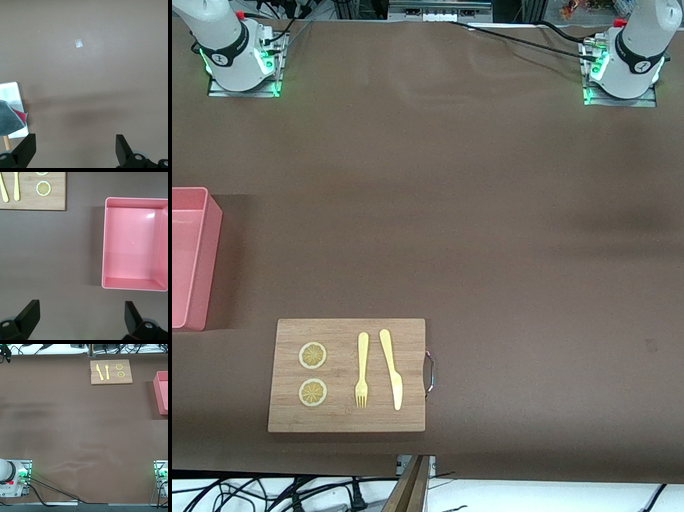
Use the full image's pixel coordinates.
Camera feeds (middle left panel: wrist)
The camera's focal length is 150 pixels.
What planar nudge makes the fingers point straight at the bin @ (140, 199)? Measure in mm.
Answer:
right: 176mm, up: 196mm
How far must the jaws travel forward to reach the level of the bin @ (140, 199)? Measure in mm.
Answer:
351mm
